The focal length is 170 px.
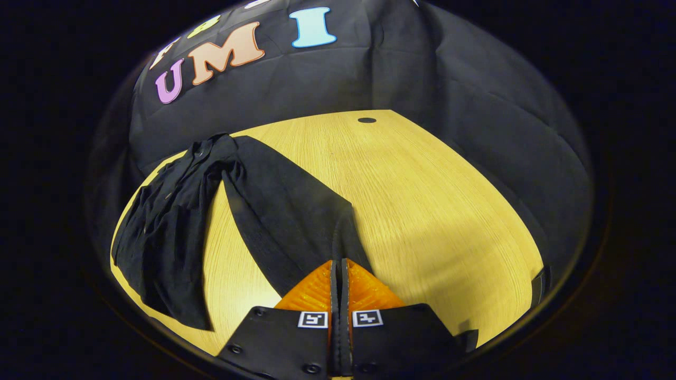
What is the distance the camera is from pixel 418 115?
22.75 inches

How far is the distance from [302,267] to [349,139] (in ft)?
1.02

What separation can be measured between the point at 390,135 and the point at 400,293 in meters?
0.36

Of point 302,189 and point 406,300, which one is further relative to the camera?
point 302,189

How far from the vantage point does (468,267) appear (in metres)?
0.13

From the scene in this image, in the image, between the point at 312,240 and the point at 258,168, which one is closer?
the point at 312,240

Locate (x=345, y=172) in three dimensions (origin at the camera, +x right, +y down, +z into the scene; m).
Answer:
(0.016, -0.060, 0.260)

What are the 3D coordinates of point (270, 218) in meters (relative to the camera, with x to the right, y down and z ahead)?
(-0.080, 0.017, 0.206)

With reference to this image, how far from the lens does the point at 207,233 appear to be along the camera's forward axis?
0.640 feet

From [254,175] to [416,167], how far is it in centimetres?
27.4

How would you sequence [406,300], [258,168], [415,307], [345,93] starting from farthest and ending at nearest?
[345,93] → [258,168] → [406,300] → [415,307]

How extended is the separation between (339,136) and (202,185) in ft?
1.02

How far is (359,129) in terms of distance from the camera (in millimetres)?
396

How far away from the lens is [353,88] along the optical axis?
503 mm

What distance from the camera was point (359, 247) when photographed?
166 mm

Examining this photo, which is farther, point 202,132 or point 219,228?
point 202,132

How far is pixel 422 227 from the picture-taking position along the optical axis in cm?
17.6

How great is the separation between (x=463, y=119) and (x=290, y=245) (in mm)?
810

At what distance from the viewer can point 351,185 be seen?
236mm

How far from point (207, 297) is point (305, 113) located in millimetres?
690

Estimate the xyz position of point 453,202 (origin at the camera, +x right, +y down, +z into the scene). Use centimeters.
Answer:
(16.1, -0.6, 19.5)

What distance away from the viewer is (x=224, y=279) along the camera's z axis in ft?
0.48

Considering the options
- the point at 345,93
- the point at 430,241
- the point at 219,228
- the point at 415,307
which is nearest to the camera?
the point at 415,307
